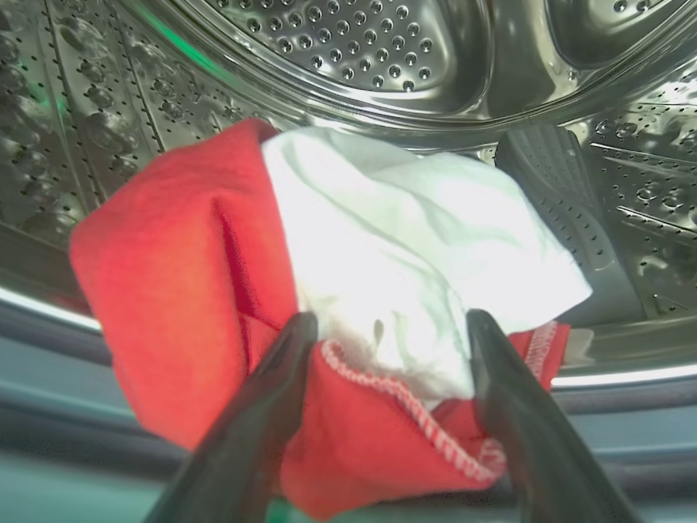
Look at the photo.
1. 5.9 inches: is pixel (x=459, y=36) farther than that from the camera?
Yes
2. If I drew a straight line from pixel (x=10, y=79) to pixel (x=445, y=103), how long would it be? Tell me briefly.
About 11.2 inches.
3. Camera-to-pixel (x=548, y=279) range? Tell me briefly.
Its depth is about 4.3 inches.
